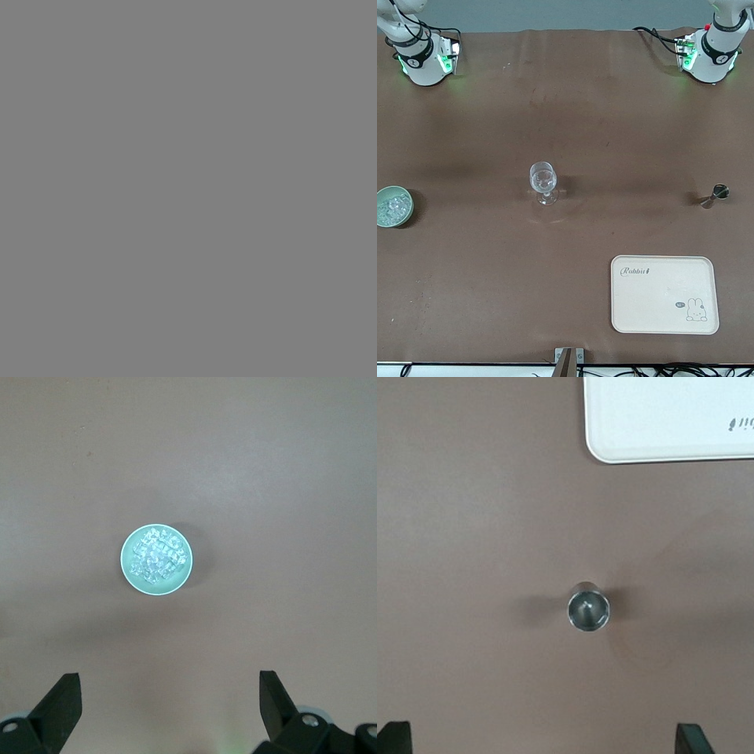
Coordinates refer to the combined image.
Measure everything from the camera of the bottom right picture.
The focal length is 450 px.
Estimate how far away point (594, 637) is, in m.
0.62
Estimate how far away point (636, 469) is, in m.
0.60
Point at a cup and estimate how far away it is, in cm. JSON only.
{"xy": [588, 611], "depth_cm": 50.8}
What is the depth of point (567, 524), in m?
0.61
